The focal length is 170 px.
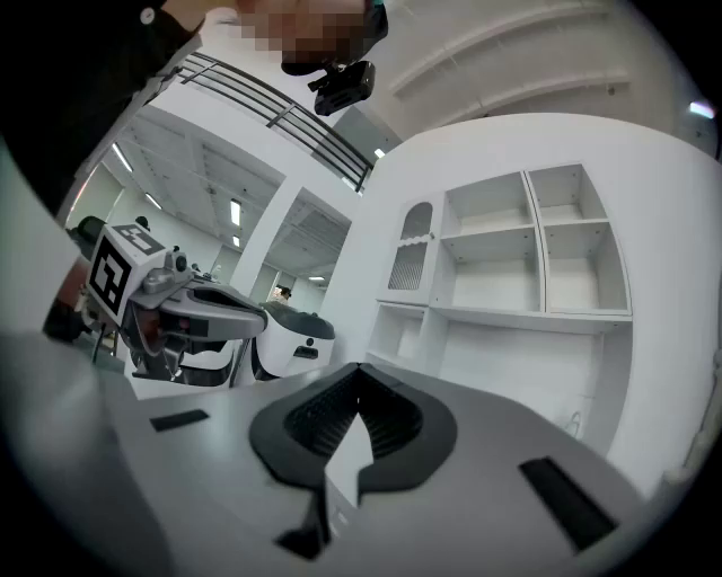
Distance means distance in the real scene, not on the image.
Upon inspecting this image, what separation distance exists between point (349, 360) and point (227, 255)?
6.613 meters

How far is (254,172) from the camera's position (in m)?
1.922

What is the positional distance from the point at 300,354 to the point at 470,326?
0.964 m

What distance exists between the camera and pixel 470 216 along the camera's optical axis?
0.889m

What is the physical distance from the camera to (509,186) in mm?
598

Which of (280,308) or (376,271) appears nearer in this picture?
(280,308)

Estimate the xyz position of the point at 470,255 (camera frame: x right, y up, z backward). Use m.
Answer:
(0.532, 0.122, -0.747)

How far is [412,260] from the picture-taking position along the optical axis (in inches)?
31.19

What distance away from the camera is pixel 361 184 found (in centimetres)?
241.8

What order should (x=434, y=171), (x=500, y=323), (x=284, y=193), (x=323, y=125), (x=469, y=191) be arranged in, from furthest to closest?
(x=323, y=125) > (x=284, y=193) > (x=434, y=171) > (x=469, y=191) > (x=500, y=323)

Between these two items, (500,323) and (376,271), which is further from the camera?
(376,271)

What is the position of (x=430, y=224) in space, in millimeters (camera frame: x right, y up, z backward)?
(336, 275, -787)

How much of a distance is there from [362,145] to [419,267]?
4.238 meters

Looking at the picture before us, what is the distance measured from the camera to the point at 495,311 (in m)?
0.458

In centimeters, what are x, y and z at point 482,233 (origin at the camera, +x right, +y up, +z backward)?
(47.6, 18.5, -58.2)

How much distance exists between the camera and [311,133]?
2.040 meters

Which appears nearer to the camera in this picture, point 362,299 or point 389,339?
point 389,339

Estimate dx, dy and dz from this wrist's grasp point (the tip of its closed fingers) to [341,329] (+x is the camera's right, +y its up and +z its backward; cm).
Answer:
(-18.1, -38.4, -134.4)

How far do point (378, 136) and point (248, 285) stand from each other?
404.6cm

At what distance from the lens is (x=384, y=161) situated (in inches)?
88.27

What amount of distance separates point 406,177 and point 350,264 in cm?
109.6

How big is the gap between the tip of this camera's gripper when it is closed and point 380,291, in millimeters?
769

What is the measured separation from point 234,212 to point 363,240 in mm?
2657

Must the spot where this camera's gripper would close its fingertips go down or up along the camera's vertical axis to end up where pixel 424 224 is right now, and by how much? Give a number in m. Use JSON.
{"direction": "up", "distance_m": 0.336}

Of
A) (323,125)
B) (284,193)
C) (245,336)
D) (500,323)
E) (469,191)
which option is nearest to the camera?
(245,336)

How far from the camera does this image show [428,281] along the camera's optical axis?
682 millimetres

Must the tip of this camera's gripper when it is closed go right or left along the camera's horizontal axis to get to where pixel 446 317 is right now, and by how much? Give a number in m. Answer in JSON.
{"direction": "right", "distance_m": 0.402}
